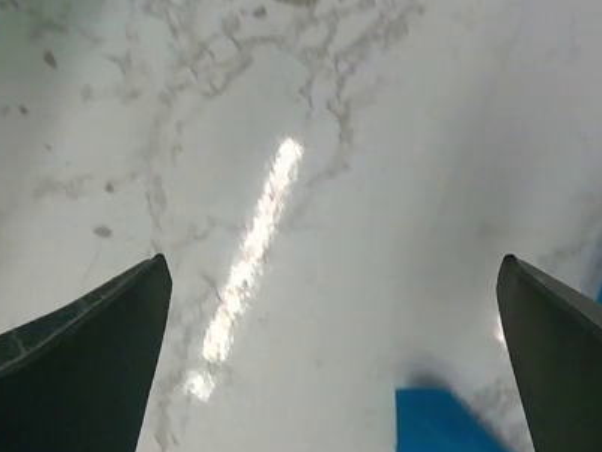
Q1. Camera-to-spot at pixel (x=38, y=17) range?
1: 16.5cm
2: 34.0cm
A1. 2

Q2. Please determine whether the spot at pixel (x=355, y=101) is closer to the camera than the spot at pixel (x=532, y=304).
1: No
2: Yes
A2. 1

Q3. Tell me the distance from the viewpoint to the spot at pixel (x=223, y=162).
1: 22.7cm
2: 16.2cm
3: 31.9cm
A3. 3

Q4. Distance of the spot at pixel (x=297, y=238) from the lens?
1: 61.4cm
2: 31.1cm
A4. 2

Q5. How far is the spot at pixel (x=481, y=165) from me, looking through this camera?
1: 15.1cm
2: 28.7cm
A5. 2

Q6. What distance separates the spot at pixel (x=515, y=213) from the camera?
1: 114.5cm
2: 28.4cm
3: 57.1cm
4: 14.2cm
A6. 2

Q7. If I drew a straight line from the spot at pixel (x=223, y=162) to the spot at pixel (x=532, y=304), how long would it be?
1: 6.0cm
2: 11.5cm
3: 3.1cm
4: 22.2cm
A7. 4

